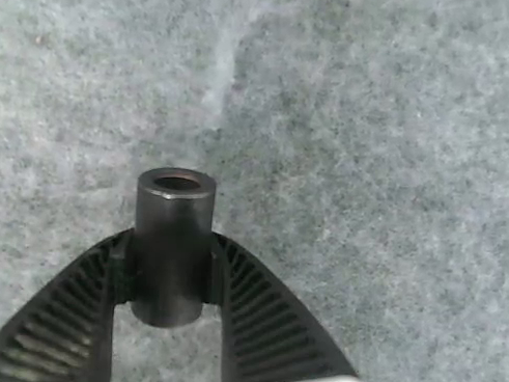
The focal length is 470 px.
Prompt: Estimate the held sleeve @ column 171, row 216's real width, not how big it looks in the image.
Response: 2.0cm.

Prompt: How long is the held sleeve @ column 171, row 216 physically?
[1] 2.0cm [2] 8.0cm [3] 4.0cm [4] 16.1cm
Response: 3

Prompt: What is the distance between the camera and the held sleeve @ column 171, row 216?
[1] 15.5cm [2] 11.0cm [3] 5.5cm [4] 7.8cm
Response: 2

